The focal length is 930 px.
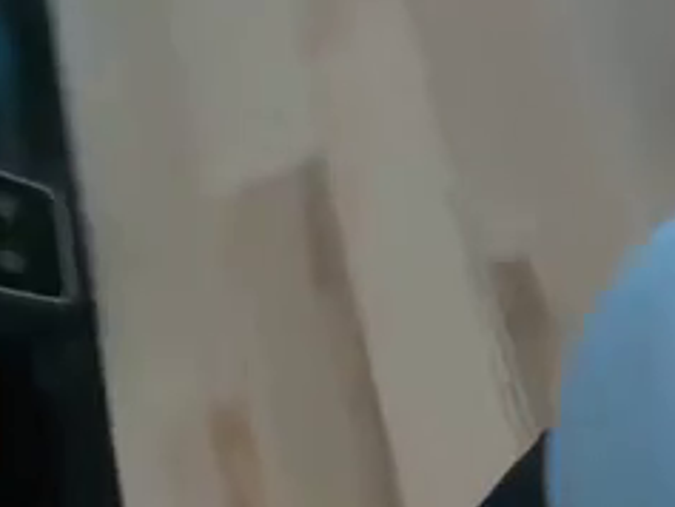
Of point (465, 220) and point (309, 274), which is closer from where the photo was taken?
point (465, 220)

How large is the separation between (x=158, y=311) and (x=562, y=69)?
0.508ft

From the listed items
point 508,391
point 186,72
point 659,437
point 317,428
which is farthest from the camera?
point 186,72

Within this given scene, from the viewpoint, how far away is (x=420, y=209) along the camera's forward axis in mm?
290

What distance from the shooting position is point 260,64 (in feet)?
1.094

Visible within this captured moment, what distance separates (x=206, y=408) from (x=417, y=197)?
95mm

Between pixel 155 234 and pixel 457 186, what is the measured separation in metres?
0.110

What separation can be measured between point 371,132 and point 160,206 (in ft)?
0.264

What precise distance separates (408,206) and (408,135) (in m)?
0.024

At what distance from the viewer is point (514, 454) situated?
25.5 centimetres

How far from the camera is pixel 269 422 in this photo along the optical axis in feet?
0.976

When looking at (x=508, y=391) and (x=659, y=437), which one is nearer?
(x=659, y=437)

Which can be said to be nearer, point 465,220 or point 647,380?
point 647,380

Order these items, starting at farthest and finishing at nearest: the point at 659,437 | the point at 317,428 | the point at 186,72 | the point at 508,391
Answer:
1. the point at 186,72
2. the point at 317,428
3. the point at 508,391
4. the point at 659,437

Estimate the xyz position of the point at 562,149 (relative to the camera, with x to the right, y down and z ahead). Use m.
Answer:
(0.067, -0.031, 0.271)

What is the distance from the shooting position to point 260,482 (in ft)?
0.964

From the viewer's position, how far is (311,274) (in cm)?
30.3

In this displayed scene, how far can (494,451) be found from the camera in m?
0.259

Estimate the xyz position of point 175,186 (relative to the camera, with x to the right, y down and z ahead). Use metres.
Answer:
(-0.052, -0.022, 0.338)

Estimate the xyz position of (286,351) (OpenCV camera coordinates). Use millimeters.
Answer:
(-15, 31, 301)

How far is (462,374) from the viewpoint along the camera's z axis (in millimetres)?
269

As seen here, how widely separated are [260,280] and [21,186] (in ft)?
0.275

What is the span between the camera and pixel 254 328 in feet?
1.011
